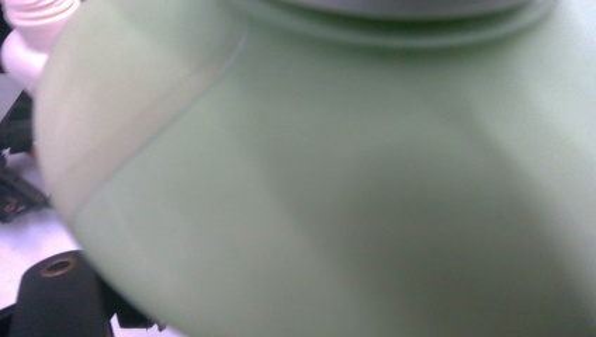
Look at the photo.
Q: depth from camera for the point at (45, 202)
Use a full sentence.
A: The point at (45, 202) sits 28 centimetres from the camera.
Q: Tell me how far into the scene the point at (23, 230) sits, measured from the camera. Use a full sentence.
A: In this image, the depth of the point at (23, 230) is roughly 30 centimetres.
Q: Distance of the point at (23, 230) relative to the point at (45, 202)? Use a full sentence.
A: The straight-line distance between the point at (45, 202) and the point at (23, 230) is 6 centimetres.
